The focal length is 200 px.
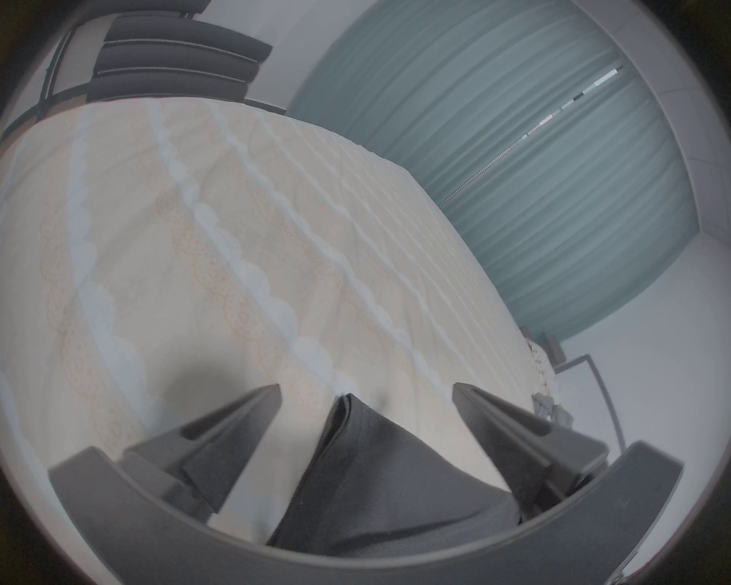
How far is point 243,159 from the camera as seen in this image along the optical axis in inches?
5.65

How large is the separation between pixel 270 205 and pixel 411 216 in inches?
14.19

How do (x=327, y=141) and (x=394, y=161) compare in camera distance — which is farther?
(x=394, y=161)

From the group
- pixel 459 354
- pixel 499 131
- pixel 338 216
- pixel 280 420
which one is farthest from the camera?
pixel 499 131

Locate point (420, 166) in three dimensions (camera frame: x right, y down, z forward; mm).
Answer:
(402, -917, 1251)

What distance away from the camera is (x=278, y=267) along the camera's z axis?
0.390 feet

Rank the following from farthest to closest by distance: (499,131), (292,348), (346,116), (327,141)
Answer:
(346,116)
(499,131)
(327,141)
(292,348)

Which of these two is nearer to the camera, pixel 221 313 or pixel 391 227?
pixel 221 313

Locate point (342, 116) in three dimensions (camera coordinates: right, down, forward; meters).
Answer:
(-0.178, -1.427, 1.256)

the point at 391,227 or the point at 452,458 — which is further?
the point at 391,227

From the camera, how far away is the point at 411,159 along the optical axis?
49.25 inches

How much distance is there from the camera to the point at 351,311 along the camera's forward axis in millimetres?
145

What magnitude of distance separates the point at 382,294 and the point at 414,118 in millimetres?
1577

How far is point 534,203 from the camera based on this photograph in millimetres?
1033

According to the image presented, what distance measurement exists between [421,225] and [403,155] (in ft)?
3.847

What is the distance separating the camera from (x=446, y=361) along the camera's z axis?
8.32 inches

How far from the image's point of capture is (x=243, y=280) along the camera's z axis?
3.87 inches

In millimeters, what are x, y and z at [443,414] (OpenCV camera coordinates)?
(74, 115, 160)

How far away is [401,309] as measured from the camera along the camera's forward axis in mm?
197

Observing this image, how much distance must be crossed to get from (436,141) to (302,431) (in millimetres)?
1624

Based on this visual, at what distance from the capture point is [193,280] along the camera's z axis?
7.8 centimetres

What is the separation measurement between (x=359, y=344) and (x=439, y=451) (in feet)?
0.394

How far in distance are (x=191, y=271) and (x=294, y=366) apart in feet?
0.236
